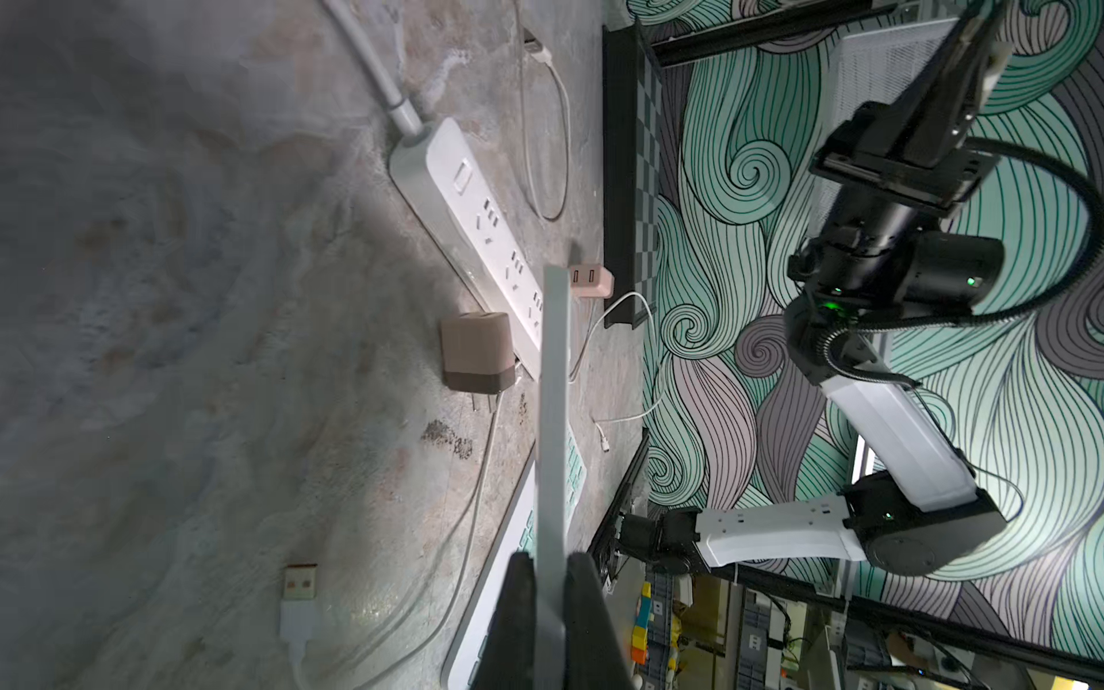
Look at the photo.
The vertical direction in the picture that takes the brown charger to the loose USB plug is down.
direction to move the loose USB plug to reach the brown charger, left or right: right
